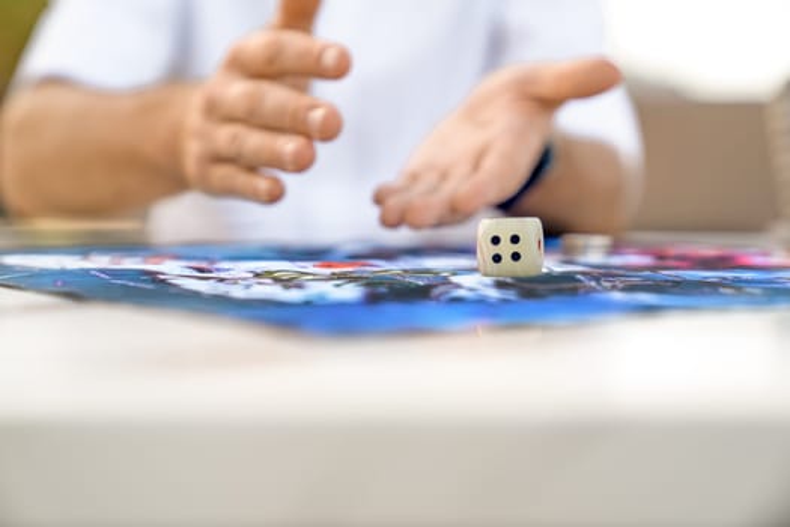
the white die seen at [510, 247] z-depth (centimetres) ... 33.5
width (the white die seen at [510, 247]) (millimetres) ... 15
